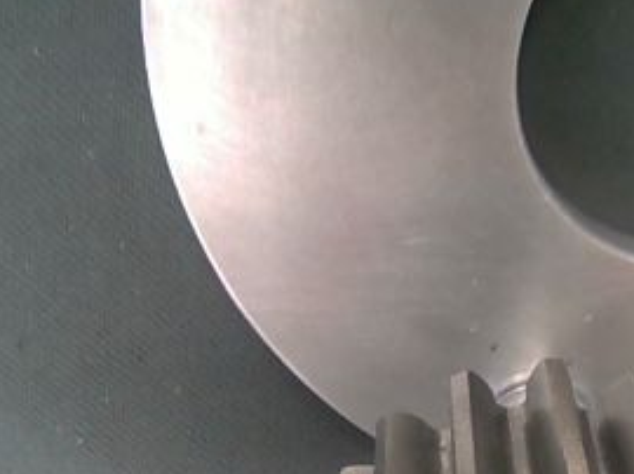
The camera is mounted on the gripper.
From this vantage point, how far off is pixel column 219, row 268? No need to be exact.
around 12 centimeters

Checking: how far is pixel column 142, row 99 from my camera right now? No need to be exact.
around 12 centimeters

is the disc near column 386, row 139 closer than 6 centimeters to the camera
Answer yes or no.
no

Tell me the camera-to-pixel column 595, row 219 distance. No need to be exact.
around 12 centimeters

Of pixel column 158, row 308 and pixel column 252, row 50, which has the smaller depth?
pixel column 252, row 50

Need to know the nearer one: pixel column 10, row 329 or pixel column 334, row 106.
pixel column 334, row 106

